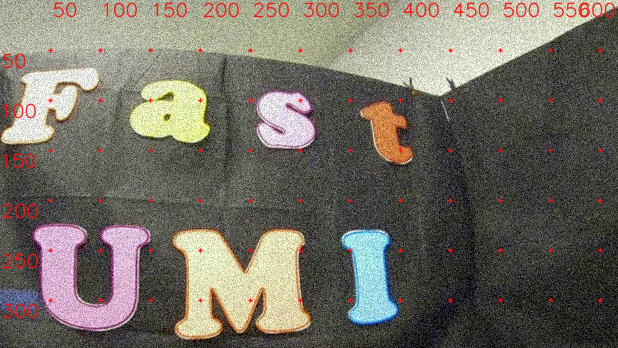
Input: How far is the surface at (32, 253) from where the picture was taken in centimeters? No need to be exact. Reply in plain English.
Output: It's about 61 centimeters away.
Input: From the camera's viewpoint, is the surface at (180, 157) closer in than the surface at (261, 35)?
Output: yes
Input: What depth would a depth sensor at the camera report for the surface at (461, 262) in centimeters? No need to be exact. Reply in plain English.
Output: Its depth is about 108 centimeters.
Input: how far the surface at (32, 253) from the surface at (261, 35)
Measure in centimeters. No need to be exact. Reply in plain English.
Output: It's about 231 centimeters.
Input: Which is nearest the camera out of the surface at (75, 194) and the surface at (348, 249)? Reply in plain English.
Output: The surface at (75, 194) is closer.
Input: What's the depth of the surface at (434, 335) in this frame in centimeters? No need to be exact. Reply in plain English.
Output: Around 95 centimeters.
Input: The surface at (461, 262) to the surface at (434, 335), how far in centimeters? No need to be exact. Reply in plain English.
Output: Around 29 centimeters, point to point.
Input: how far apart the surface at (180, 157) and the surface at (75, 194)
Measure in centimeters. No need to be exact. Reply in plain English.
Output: approx 30 centimeters
